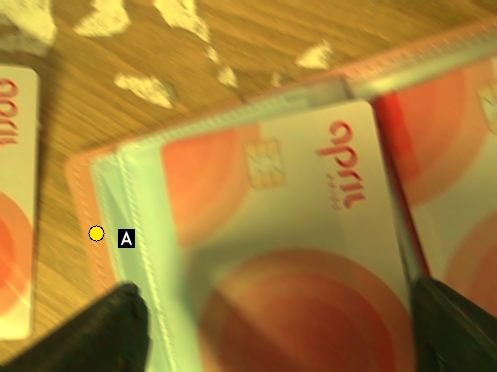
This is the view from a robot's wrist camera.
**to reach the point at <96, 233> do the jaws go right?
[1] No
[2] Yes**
1

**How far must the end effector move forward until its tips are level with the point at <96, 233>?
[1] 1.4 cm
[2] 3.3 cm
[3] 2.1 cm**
2

